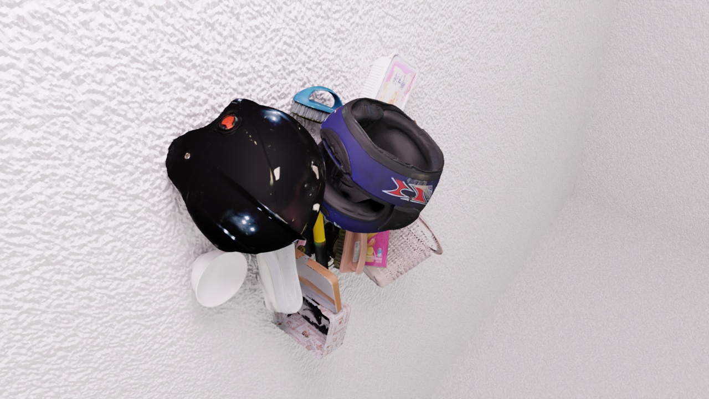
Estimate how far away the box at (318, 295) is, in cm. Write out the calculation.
Edges: (295, 249), (321, 357)
True span ~ 25.8 cm
Span in the image = sqrt((321 - 295)**2 + (357 - 249)**2) = 111 px
Focal length ~ 510 px
Distance from the camera = focal length * true span / span in the image = 510 * 25.8 / 111 = 118.5 cm
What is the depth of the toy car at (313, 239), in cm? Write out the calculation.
Edges: (319, 212), (325, 262)
True span ~ 11.8 cm
Span in the image = sqrt((325 - 319)**2 + (262 - 212)**2) = 50 px
Distance from the camera = focal length * true span / span in the image = 510 * 11.8 / 50 = 120.4 cm
